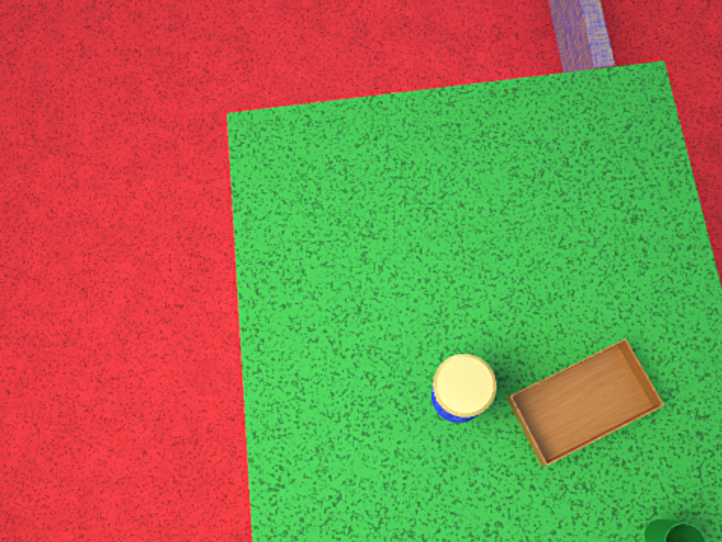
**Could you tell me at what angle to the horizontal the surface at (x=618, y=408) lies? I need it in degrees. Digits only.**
0

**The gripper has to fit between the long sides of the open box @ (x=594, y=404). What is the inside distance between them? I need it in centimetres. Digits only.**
9

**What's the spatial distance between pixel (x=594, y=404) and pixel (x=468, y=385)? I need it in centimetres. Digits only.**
20

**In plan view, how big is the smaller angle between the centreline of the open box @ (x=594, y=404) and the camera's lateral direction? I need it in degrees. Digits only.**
25

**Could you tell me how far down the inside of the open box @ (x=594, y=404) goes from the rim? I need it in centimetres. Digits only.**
3

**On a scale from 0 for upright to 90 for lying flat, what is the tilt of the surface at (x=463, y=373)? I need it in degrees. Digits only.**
90

